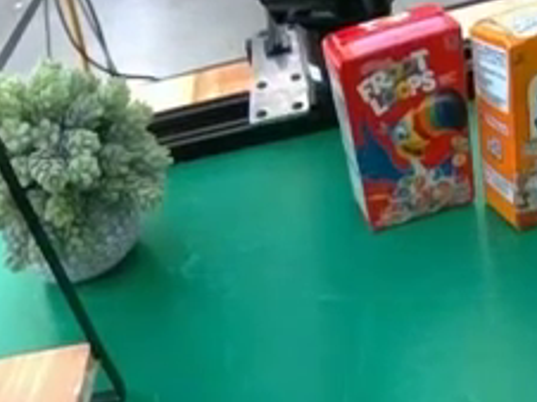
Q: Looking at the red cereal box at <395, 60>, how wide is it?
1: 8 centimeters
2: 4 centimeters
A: 1
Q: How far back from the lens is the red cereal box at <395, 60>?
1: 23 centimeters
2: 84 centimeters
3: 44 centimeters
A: 3
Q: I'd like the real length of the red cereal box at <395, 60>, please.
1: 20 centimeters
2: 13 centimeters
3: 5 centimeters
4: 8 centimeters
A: 2
